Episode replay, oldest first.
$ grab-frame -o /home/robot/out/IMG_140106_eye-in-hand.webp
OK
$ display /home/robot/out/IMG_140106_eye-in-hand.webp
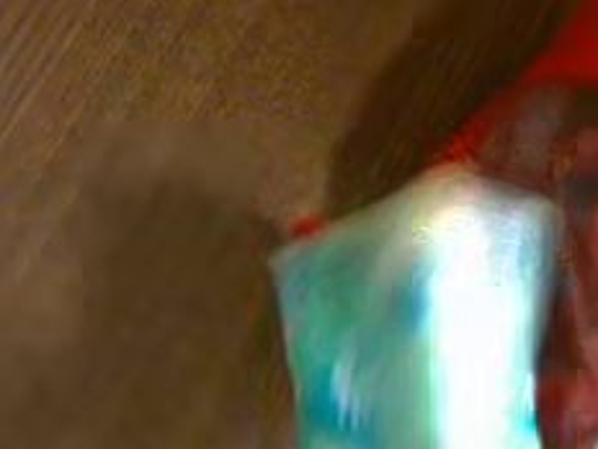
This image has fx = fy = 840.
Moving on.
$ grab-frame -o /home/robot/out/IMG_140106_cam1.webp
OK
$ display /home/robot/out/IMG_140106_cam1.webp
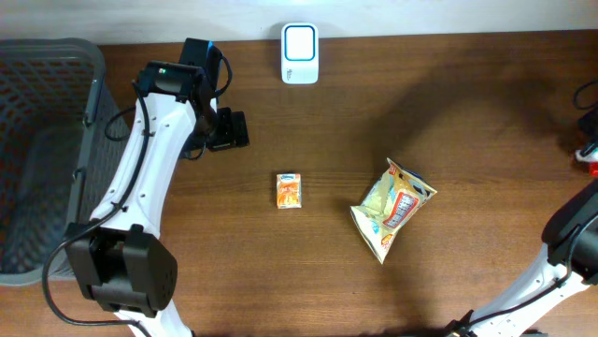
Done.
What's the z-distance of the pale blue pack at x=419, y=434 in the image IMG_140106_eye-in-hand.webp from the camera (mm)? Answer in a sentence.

The estimated depth of the pale blue pack at x=419, y=434 in the image IMG_140106_eye-in-hand.webp from the camera is 133 mm.

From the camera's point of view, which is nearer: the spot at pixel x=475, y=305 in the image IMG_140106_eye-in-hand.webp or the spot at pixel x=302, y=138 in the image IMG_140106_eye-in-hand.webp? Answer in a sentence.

In the depth comparison of the spot at pixel x=475, y=305 in the image IMG_140106_eye-in-hand.webp and the spot at pixel x=302, y=138 in the image IMG_140106_eye-in-hand.webp, the closer one is the spot at pixel x=475, y=305 in the image IMG_140106_eye-in-hand.webp.

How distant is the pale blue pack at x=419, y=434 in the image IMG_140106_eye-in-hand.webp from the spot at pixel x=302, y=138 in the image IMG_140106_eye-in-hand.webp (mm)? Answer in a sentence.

The pale blue pack at x=419, y=434 in the image IMG_140106_eye-in-hand.webp lies at a distance from the spot at pixel x=302, y=138 in the image IMG_140106_eye-in-hand.webp of about 100 mm.

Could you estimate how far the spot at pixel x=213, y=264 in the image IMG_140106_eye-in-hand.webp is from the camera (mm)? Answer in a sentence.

The estimated depth of the spot at pixel x=213, y=264 in the image IMG_140106_eye-in-hand.webp from the camera is 209 mm.

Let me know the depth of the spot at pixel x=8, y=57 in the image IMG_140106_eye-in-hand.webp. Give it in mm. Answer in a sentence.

The depth of the spot at pixel x=8, y=57 in the image IMG_140106_eye-in-hand.webp is 222 mm.

